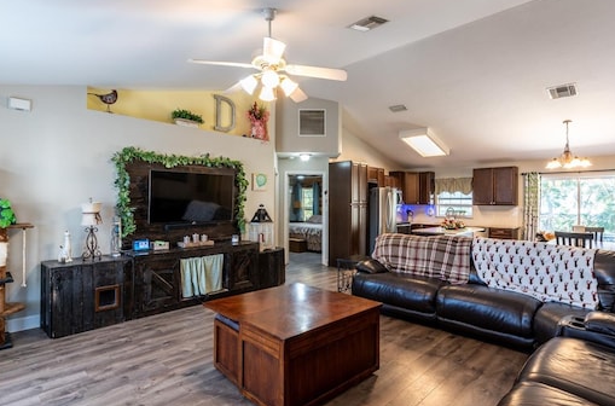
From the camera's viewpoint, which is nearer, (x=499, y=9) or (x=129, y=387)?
(x=129, y=387)

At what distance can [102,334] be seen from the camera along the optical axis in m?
3.64

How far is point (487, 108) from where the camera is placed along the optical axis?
224 inches

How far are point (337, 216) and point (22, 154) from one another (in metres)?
5.16

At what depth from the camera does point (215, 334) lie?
2.85m

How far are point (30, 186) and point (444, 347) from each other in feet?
14.8

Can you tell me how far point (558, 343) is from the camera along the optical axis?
2.28 meters

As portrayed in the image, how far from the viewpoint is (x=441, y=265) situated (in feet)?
13.6

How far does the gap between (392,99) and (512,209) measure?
432cm

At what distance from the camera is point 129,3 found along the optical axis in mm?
2406

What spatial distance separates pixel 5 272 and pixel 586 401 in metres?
4.48

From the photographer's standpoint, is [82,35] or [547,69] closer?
[82,35]

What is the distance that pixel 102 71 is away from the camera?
368cm

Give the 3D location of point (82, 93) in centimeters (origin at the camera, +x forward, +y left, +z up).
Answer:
(404, 257, 125)

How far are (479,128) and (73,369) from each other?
677cm

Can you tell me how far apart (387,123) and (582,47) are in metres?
3.47

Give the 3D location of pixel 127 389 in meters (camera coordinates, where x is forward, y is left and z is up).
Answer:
(2.59, 1.31, -1.36)

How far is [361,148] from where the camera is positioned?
27.4ft

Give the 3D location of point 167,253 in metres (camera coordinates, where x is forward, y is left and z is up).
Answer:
(4.34, 1.71, -0.61)

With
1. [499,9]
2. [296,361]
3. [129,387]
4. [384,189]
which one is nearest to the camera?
[296,361]

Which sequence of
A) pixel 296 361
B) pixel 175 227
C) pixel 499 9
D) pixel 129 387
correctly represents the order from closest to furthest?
1. pixel 296 361
2. pixel 129 387
3. pixel 499 9
4. pixel 175 227

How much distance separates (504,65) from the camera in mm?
4488
